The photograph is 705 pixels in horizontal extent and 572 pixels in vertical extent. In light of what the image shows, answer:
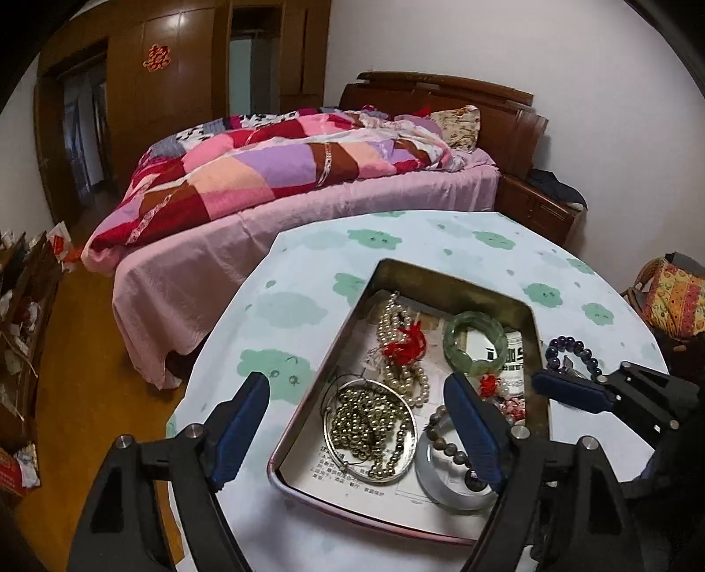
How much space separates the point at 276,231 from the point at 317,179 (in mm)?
234

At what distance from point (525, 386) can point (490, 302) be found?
8.2 cm

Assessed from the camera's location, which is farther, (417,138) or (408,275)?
(417,138)

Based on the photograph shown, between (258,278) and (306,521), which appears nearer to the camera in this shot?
(306,521)

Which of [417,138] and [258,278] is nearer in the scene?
[258,278]

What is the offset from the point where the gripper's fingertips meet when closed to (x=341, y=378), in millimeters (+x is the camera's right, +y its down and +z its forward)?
(-10, 19, 60)

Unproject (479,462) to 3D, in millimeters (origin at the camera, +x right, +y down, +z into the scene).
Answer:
(40, 52, 71)

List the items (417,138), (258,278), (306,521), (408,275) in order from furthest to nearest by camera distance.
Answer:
(417,138)
(258,278)
(408,275)
(306,521)

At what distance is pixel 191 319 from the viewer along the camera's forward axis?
0.693 m

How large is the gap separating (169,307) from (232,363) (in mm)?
611

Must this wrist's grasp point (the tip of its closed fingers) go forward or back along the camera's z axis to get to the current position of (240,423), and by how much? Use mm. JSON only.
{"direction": "back", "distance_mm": 50}

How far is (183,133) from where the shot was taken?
1.277 meters

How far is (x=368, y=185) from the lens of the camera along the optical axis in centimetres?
92.0

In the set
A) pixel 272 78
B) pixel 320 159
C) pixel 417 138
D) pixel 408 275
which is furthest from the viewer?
pixel 272 78

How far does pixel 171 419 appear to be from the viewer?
0.586ft

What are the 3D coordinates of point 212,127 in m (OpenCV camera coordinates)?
(-0.965, -1.183, 1.350)

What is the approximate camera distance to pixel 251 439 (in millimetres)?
90

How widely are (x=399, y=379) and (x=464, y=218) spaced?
0.328 meters

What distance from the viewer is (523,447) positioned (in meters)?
0.062

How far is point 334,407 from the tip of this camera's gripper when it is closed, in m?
0.053

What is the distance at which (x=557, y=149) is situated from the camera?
1206mm

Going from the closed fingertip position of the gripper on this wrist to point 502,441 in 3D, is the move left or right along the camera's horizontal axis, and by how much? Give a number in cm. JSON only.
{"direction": "right", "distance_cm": 4.6}

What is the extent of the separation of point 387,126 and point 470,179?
1.881 ft

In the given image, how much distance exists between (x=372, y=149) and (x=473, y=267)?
0.907 metres

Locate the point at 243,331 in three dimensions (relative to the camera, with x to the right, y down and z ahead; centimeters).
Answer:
(-9.4, 2.3, 21.4)

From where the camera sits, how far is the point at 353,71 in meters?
2.193

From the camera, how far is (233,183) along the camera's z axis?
2.181 ft
